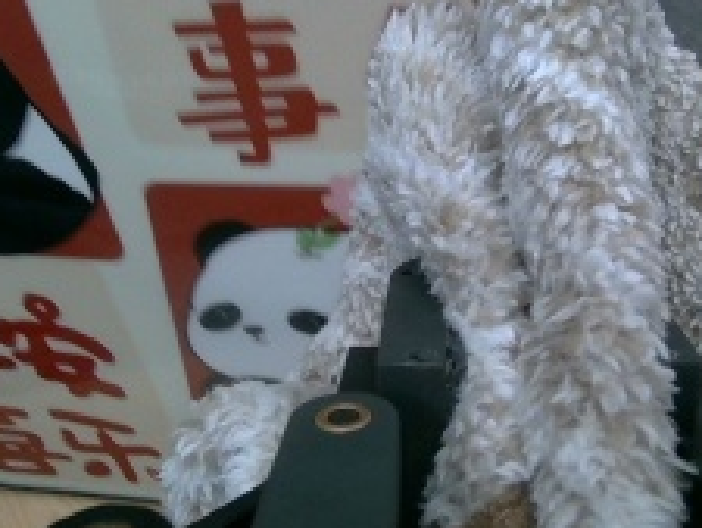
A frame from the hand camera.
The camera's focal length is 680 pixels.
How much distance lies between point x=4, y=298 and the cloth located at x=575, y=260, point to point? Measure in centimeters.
25 centimeters.
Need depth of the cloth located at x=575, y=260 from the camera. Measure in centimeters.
8 centimeters.
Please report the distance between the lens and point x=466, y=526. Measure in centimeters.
7 centimeters.
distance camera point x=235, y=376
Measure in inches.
11 inches.
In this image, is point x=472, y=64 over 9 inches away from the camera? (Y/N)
N.
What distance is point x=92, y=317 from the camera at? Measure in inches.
11 inches.
